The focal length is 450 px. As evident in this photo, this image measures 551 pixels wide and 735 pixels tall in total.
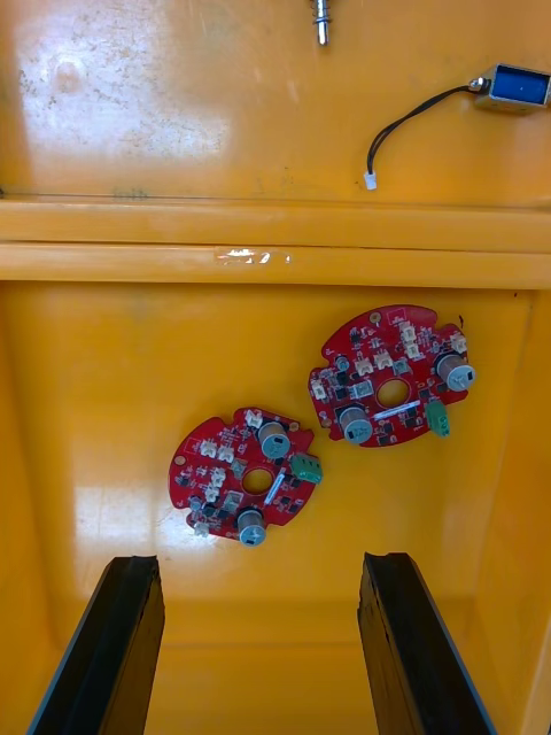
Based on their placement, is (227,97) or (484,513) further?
(484,513)

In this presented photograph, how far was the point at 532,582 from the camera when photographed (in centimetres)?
25.8

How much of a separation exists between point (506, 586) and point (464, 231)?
23.2cm

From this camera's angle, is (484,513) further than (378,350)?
Yes

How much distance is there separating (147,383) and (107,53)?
169 millimetres

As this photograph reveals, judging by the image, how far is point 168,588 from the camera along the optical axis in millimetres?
308

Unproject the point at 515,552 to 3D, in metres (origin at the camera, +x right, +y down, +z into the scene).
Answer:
(0.154, 0.120, 0.273)

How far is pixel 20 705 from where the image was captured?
0.909 feet

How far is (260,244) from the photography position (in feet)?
0.593

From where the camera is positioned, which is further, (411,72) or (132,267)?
(411,72)

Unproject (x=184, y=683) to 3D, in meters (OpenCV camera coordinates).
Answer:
(-0.054, 0.219, 0.298)

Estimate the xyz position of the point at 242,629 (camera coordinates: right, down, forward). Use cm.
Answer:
(-1.6, 19.6, 32.0)

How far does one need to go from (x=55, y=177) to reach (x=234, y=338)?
0.126m

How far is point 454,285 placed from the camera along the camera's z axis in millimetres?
187

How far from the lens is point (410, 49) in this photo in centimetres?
21.8

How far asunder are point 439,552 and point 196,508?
0.554 ft

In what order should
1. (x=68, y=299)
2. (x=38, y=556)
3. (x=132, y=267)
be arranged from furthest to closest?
(x=38, y=556), (x=68, y=299), (x=132, y=267)

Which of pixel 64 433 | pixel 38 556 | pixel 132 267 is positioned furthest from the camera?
pixel 38 556

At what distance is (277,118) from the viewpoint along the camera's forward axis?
22.6 centimetres

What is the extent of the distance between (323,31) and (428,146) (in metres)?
0.075

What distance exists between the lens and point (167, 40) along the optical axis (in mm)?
215

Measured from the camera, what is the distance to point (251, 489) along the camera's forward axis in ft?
0.924
